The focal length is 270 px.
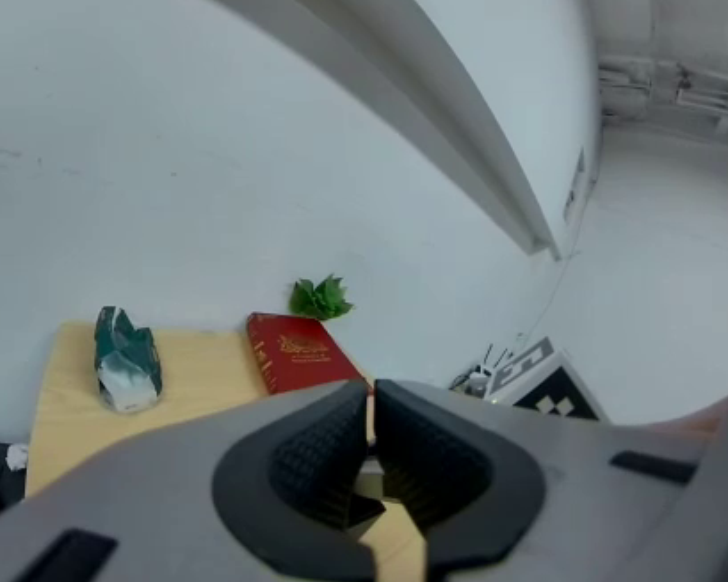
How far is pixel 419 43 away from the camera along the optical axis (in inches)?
16.80

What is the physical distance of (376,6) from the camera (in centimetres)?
34.8

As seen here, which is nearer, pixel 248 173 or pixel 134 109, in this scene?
pixel 134 109

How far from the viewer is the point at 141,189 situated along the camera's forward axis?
35.5cm

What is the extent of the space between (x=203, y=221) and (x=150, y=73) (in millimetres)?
273

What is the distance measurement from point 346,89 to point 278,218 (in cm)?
32.2

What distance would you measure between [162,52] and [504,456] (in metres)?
0.577

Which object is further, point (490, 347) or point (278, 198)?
point (490, 347)

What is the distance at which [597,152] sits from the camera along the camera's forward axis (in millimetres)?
1954

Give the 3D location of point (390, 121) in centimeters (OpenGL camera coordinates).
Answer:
(6.8, 42.9, -59.7)

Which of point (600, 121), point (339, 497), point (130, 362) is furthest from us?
point (600, 121)

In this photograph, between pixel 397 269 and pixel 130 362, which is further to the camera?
pixel 397 269

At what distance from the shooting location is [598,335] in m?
1.988

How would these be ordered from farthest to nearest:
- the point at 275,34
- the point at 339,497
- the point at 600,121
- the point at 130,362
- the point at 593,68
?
the point at 600,121 > the point at 593,68 > the point at 275,34 > the point at 130,362 > the point at 339,497

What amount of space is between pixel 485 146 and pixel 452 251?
434 millimetres

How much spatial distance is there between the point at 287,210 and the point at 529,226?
172.6 centimetres

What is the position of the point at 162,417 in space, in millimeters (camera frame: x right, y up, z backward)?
(-279, -186, -319)

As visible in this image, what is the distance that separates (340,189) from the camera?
60.4cm

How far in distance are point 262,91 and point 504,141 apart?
2.391 ft

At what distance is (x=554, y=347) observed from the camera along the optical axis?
0.151 meters

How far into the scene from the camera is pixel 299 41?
37.8 cm

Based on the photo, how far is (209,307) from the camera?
529mm

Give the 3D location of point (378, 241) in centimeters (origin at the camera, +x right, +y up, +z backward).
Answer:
(4.1, 14.3, -76.2)
